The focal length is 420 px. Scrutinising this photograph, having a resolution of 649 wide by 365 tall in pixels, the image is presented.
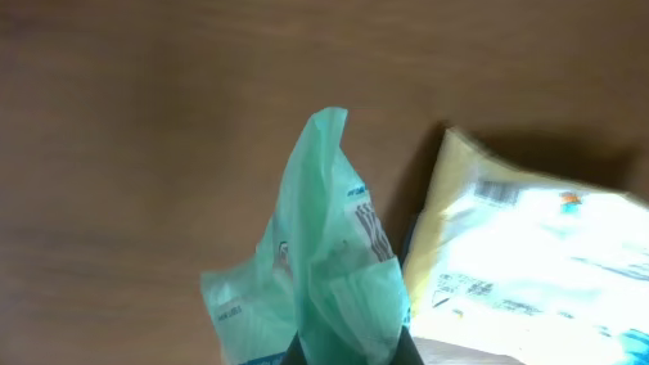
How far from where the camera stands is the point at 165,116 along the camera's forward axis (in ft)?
0.840

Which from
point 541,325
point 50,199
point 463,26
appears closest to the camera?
point 541,325

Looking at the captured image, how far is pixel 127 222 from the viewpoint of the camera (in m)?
0.254

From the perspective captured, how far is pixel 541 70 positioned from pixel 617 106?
0.067 meters

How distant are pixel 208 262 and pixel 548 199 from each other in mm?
206

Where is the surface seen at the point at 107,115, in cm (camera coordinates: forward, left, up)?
(25.2, 12.6, 3.9)

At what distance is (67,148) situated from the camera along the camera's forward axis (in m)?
0.250

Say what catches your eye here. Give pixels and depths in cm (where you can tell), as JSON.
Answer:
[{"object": "teal packet", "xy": [323, 285]}, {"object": "tabletop", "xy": [97, 118], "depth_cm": 25.2}]

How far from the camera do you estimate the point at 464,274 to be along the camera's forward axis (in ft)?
0.757

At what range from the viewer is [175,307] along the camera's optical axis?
0.257 m

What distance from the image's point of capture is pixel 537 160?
0.285 metres

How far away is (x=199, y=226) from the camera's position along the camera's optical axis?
0.848ft

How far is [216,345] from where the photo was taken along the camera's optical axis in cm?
26.0

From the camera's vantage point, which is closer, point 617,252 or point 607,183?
point 617,252

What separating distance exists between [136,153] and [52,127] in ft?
0.157

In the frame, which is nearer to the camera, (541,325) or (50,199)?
(541,325)

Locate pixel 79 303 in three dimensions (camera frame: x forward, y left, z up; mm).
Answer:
(251, 144, -72)

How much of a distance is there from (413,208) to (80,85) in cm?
21.4
